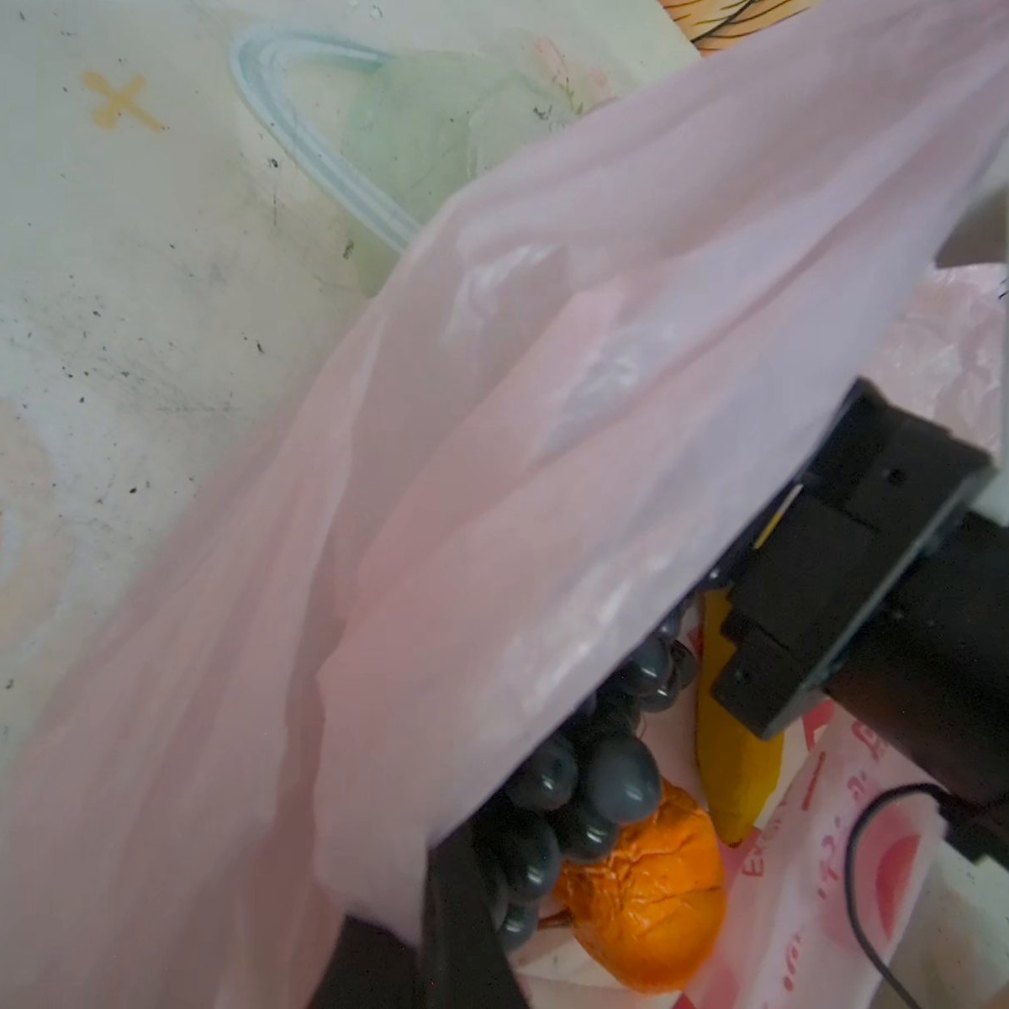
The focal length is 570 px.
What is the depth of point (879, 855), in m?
0.158
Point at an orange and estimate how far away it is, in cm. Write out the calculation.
Pixel: (644, 901)
Opposite edges: (589, 954), (718, 848)
Apparent size = sqrt((718 - 589)**2 + (954 - 848)**2) = 167 px
Actual size ~ 4.3 cm
Distance from the camera = focal length * actual size / apparent size = 570 * 4.3 / 167 = 14.7 cm
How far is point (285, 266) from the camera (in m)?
0.192
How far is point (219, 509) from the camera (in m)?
0.159
